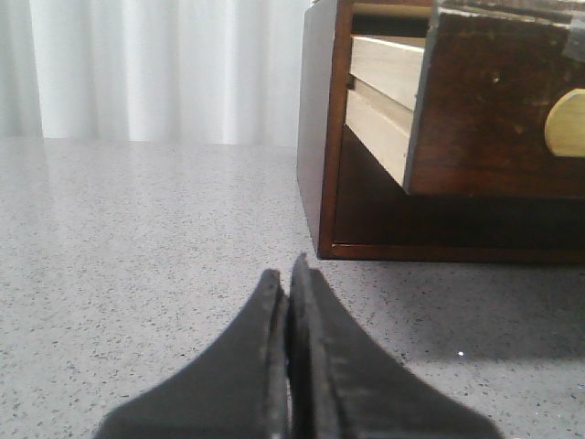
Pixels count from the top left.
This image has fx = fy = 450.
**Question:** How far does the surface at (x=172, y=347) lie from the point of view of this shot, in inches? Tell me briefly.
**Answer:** About 10.2in from the camera.

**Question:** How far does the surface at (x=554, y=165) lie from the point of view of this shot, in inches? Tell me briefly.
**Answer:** About 7.8in from the camera.

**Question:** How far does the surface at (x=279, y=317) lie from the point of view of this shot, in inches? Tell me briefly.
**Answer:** About 3.8in from the camera.

